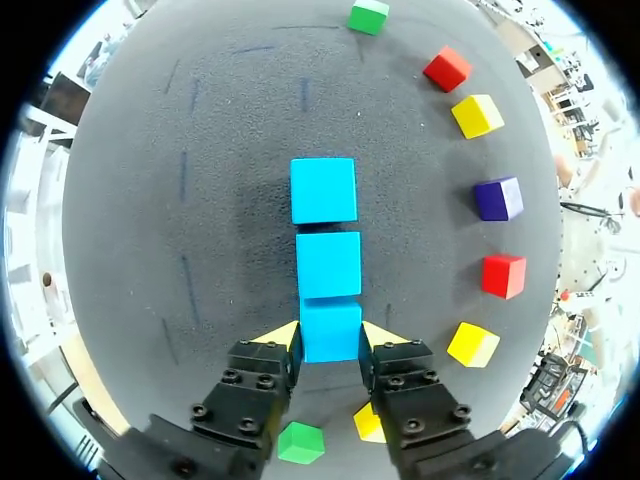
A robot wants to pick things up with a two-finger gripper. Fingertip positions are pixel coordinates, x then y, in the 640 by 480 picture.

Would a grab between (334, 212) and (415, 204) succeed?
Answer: No

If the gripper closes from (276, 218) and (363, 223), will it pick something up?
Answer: Yes

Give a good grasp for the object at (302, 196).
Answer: [[273, 231], [365, 225]]

